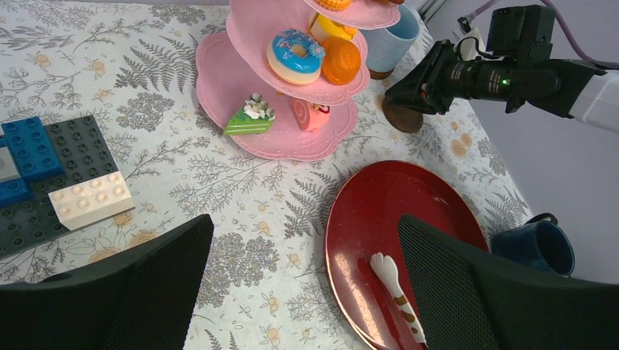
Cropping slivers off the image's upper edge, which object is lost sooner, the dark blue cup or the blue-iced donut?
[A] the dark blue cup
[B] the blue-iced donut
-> [B] the blue-iced donut
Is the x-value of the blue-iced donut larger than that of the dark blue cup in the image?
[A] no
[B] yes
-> [A] no
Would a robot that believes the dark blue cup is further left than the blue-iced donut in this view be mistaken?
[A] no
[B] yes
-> [B] yes
